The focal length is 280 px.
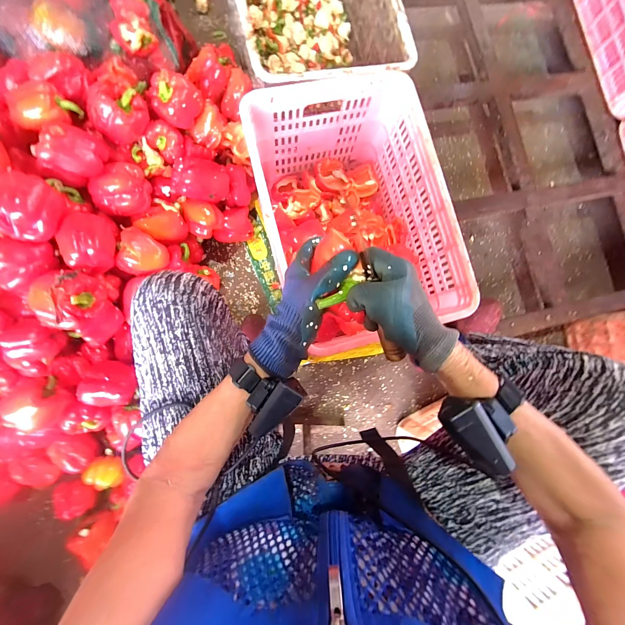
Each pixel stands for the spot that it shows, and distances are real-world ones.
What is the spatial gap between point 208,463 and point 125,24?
0.798m

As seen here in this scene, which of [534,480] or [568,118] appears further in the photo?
[568,118]

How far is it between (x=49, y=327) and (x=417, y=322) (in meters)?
0.613

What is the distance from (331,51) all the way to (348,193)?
0.410 metres

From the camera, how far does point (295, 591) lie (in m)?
0.199

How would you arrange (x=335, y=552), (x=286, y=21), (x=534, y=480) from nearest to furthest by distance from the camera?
(x=335, y=552) → (x=534, y=480) → (x=286, y=21)

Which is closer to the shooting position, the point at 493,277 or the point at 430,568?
the point at 430,568

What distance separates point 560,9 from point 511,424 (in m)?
1.398

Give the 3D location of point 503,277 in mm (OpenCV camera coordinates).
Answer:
(598, -110, 876)

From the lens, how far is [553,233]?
35.24 inches

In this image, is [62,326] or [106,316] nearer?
[62,326]

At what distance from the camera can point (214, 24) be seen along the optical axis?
88.5 centimetres

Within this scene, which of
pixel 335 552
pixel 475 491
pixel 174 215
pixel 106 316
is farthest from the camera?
pixel 174 215

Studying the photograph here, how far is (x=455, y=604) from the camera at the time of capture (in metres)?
0.201

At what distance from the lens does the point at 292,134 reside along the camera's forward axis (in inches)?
25.72

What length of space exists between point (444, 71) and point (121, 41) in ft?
3.015

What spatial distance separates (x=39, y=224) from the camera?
470 mm

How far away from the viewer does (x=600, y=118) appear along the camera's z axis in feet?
2.788

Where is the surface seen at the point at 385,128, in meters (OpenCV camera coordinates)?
(0.175, -0.444, 0.674)

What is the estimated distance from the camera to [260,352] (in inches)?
12.59

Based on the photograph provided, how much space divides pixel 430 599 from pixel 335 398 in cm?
57.7

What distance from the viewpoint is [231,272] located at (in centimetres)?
77.1

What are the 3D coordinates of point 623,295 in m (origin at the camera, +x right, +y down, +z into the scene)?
(0.987, -0.054, 0.888)
